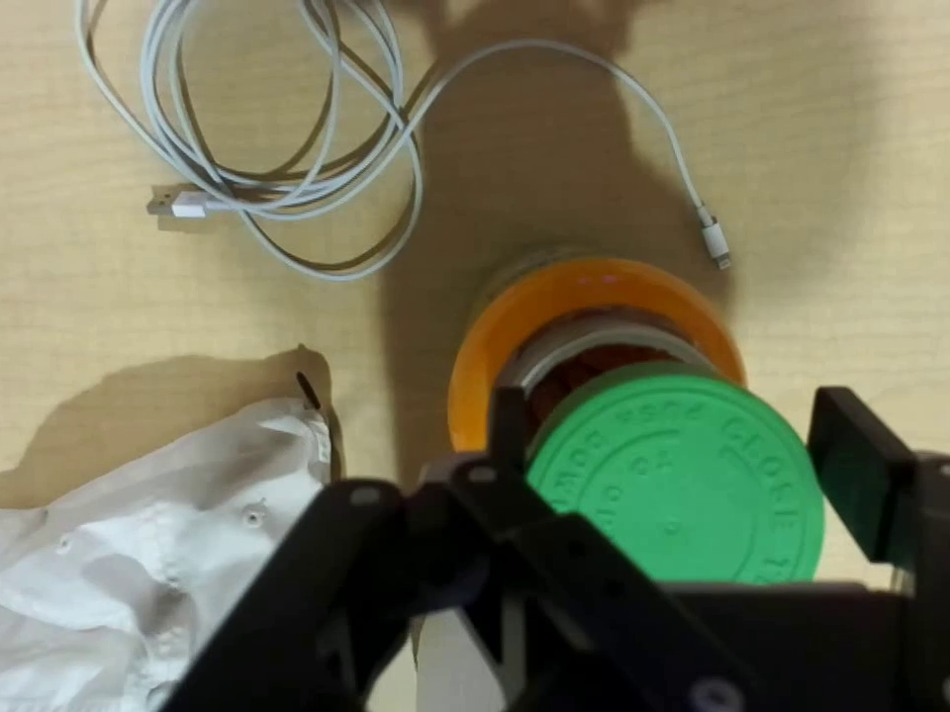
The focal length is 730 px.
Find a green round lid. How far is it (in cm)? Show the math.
Position in the image: (671, 456)
Edges: (572, 394), (816, 565)
Apparent size = √((816 − 572)² + (565 − 394)²) = 298 px
Actual size ≈ 6.9 cm
Distance from the camera = focal length × actual size ÷ apparent size = 730 × 6.9 ÷ 298 = 16.9 cm
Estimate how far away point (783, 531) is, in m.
0.17
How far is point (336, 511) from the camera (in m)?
0.11
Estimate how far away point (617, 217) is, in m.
0.35
